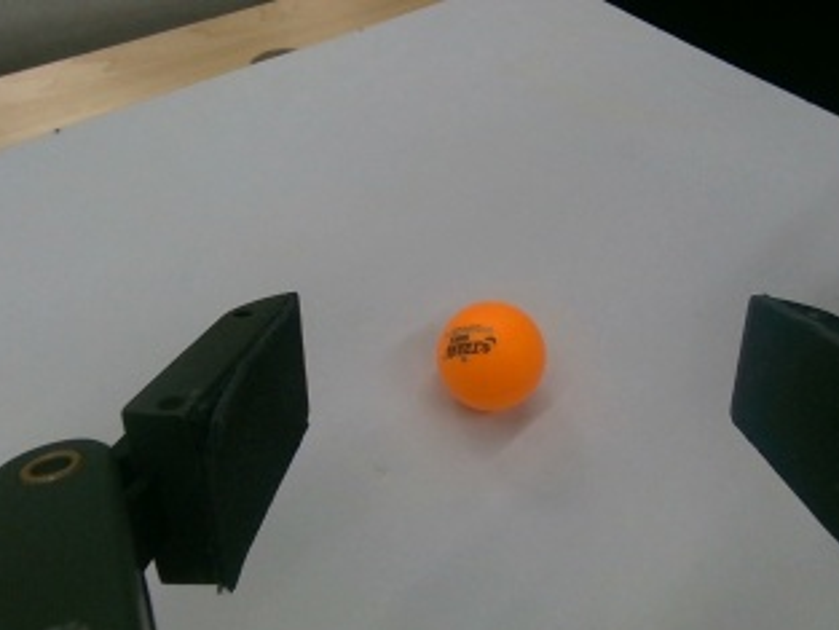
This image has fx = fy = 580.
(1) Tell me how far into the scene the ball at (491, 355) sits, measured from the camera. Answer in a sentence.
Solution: Relative to the camera, the ball at (491, 355) sits at a depth of 19.8 cm.
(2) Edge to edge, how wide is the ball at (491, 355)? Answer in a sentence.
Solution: The ball at (491, 355) is roughly 3.8 cm across.
